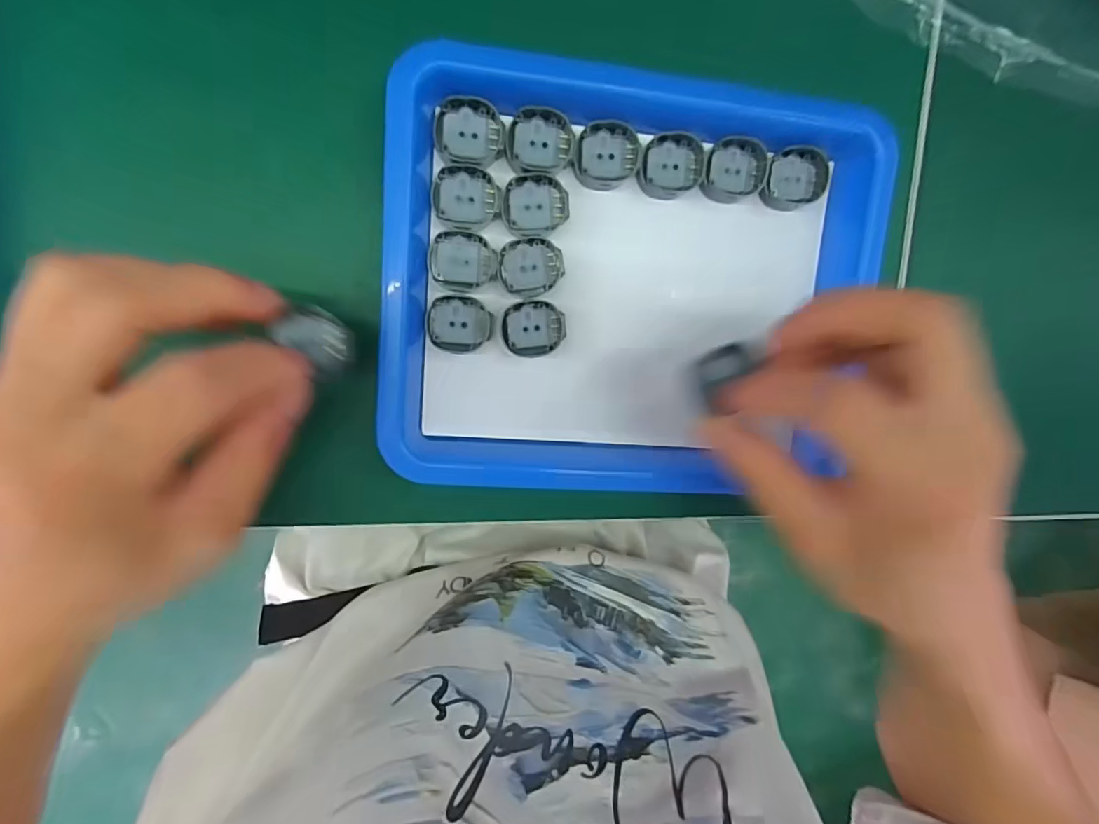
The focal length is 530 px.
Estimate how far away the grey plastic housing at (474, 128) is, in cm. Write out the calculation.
Edge pixels: (469, 97), (469, 165)
Actual span ≈ 2.8 cm
Span in pixels = 165 - 97 = 68 px
Distance from the camera = focal length × actual span / span in pixels = 530 × 2.8 / 68 = 21.8 cm
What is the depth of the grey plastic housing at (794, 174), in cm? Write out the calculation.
Edge pixels: (765, 178), (829, 178)
Actual span ≈ 2.9 cm
Span in pixels = 829 - 765 = 64 px
Distance from the camera = focal length × actual span / span in pixels = 530 × 2.9 / 64 = 24.0 cm
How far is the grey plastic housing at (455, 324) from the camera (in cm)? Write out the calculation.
Edge pixels: (426, 324), (492, 324)
Actual span ≈ 2.9 cm
Span in pixels = 492 - 426 = 66 px
Distance from the camera = focal length × actual span / span in pixels = 530 × 2.9 / 66 = 23.3 cm
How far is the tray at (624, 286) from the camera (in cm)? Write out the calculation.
Edge pixels: (382, 258), (883, 258)
Actual span ≈ 22.3 cm
Span in pixels = 883 - 382 = 501 px
Distance from the camera = focal length × actual span / span in pixels = 530 × 22.3 / 501 = 23.6 cm
